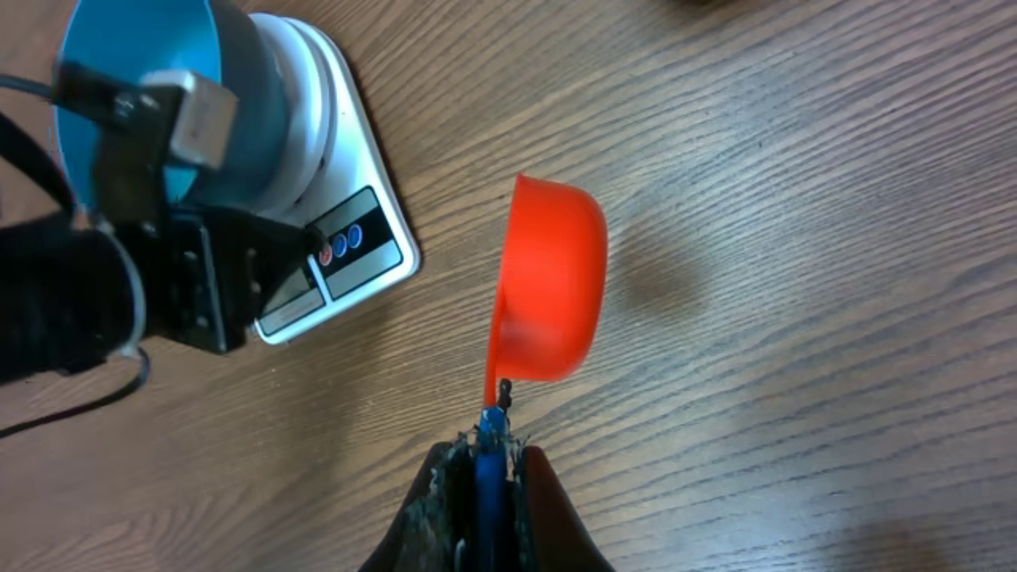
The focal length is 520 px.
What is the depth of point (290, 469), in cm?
39.8
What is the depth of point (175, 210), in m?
0.246
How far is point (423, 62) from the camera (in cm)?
33.9
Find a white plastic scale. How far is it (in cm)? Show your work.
Pixel: (329, 189)
Opposite edges: (334, 46), (337, 314)
Apparent span = sqrt((337 - 334)^2 + (314 - 46)^2) = 268 px
Real span ≈ 18.2 cm
Depth = focal length * real span / apparent span = 520 * 18.2 / 268 = 35.3 cm
